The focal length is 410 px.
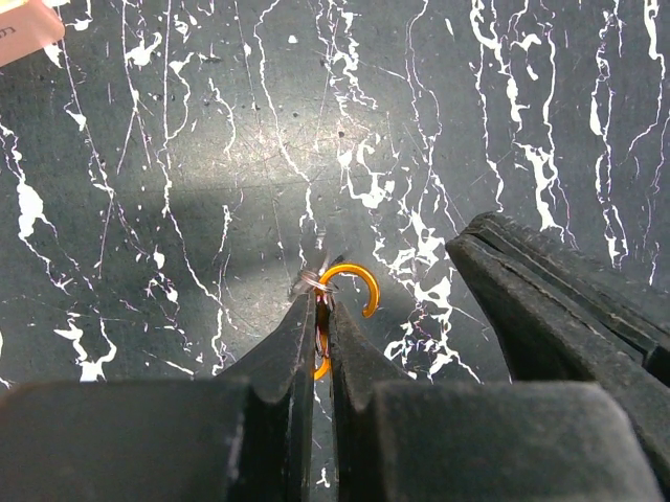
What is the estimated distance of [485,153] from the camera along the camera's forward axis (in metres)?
0.277

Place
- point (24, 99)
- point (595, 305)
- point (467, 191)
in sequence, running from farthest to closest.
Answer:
point (467, 191), point (24, 99), point (595, 305)

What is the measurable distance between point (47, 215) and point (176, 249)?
6.7cm

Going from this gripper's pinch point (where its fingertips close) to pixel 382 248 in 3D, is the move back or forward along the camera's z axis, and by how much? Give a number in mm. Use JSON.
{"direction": "forward", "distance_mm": 118}

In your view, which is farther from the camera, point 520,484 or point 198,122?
point 198,122

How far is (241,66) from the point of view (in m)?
0.229

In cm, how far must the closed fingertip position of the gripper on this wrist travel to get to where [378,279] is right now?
12.6

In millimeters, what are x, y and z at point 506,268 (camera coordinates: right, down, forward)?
(41, 3, 93)

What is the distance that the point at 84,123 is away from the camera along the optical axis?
212mm

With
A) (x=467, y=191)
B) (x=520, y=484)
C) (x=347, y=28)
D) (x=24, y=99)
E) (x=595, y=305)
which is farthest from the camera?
(x=467, y=191)

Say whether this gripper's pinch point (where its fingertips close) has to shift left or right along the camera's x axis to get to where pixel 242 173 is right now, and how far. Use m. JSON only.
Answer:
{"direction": "left", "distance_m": 0.047}

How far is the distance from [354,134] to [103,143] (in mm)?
141

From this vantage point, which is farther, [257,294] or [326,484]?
[326,484]

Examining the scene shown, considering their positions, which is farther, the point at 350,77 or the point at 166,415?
the point at 350,77

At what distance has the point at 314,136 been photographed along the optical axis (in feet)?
0.805

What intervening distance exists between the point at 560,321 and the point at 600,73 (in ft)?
0.971

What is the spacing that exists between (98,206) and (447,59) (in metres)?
0.227

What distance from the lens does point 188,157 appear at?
0.749ft

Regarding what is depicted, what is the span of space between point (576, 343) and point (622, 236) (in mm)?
305

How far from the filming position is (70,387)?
0.110ft

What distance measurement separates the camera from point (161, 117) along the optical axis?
22.2 centimetres

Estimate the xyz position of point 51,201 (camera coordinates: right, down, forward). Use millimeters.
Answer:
(-145, -28, 213)

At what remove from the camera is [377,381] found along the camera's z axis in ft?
0.246

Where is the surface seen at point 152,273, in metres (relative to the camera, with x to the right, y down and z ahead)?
(-0.099, 0.011, 0.232)

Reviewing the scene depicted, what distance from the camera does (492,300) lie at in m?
0.099

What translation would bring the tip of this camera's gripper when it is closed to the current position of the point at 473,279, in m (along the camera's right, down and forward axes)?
(0.038, -0.012, -0.047)

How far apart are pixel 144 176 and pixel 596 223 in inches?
12.58
